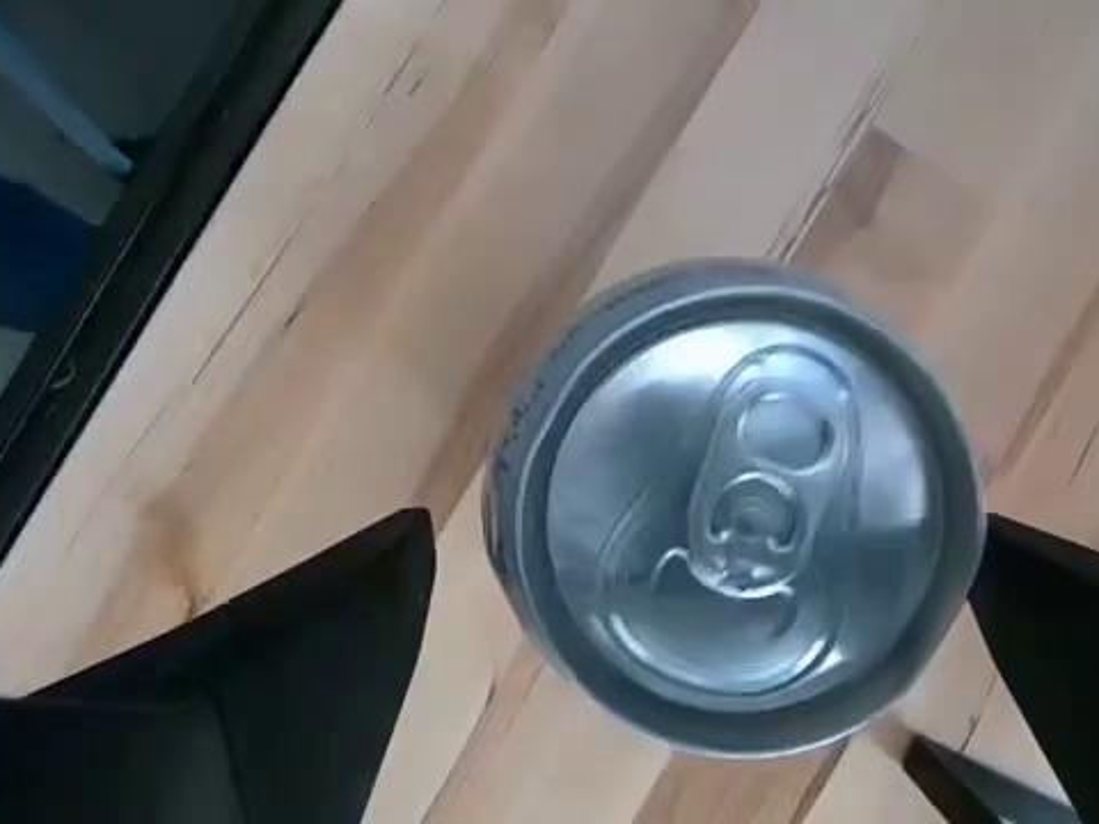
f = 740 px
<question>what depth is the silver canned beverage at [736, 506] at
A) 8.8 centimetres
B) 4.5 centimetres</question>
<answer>A</answer>
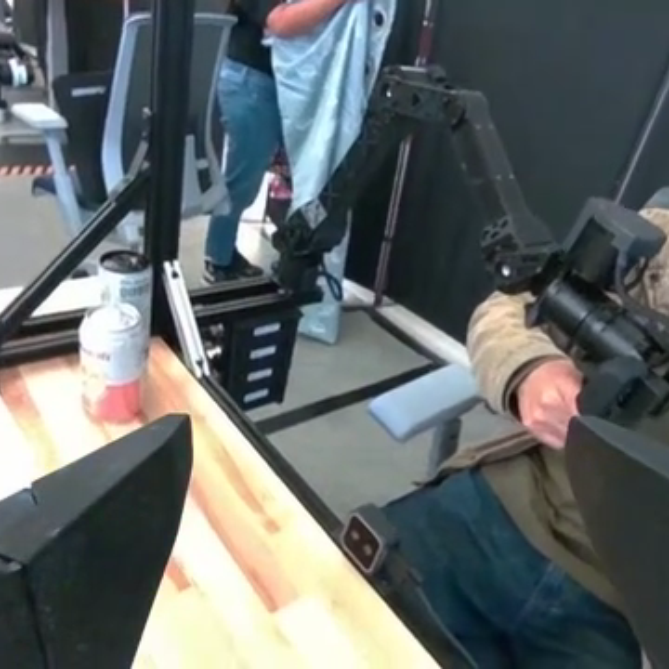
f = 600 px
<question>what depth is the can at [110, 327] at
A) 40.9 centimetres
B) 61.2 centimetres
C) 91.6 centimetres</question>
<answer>B</answer>
